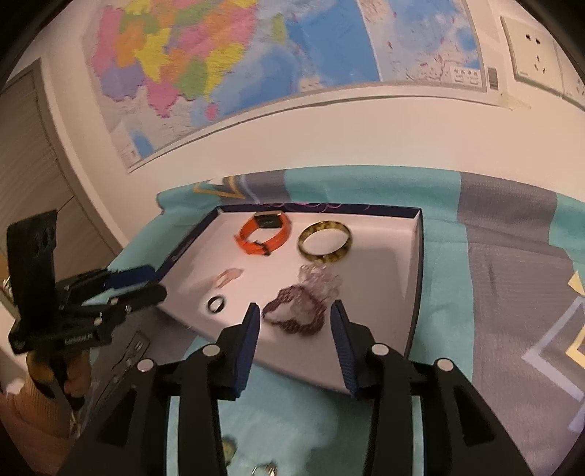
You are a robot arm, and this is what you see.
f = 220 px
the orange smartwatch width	2.7 inches
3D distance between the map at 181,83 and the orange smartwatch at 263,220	12.4 inches
